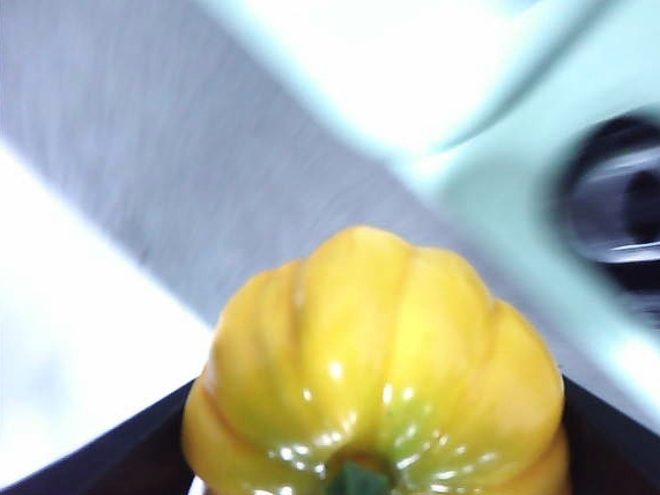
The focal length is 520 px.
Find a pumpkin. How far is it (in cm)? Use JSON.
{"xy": [375, 389], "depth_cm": 8.3}
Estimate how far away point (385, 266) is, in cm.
9.5
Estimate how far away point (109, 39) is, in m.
0.252
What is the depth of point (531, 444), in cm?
8.6
